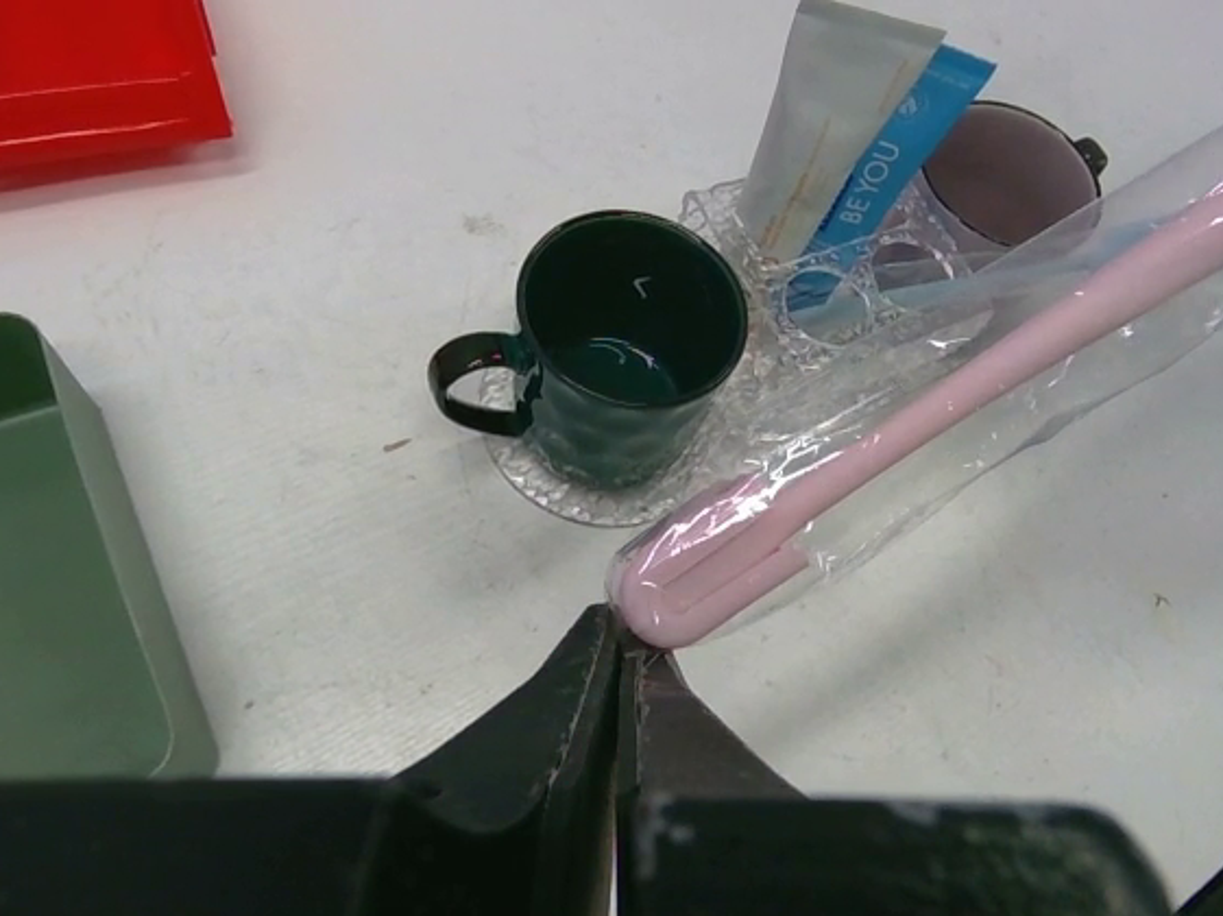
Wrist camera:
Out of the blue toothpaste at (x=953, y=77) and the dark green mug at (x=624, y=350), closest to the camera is the blue toothpaste.
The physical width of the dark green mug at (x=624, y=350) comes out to 8.1 cm.
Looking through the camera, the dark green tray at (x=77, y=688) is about 31.5 cm away.
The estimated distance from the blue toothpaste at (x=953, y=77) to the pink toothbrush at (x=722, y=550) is 26.9 cm.
